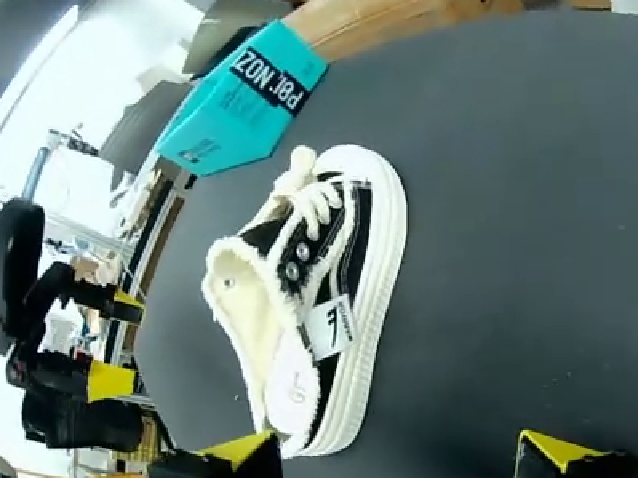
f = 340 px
far object the point at (247,371) vs the shoe at (311,291): the point at (247,371)
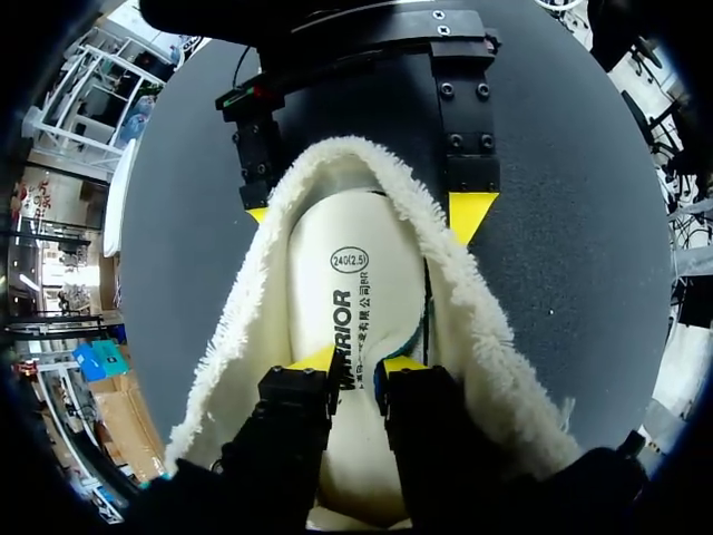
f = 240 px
far object the point at (354,124) vs the insole at (351,245): the point at (354,124)
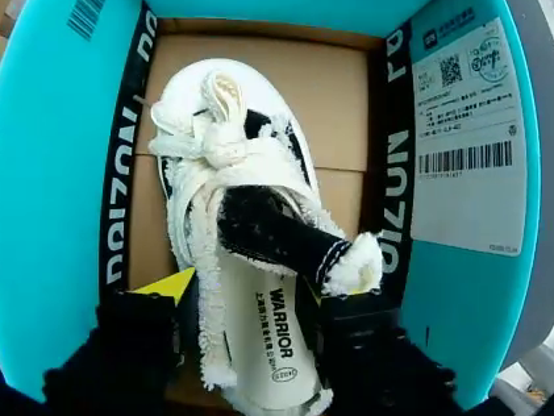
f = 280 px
far object the shoebox at (37,150) vs the point at (444,270): the point at (444,270)
